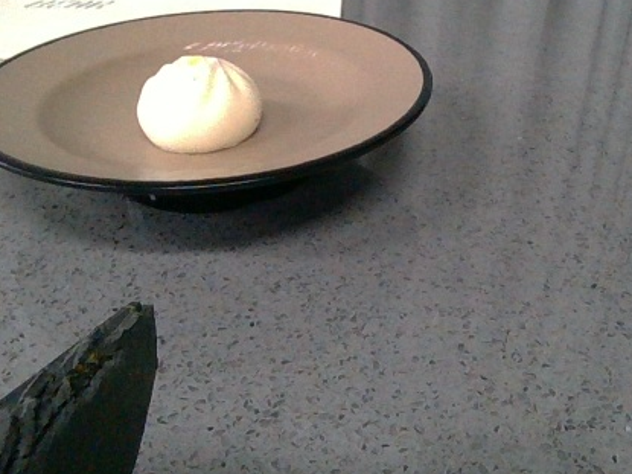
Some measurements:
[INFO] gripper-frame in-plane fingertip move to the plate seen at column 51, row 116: left: 15.3 cm; down: 5.2 cm
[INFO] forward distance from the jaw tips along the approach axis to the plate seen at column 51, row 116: 20.2 cm
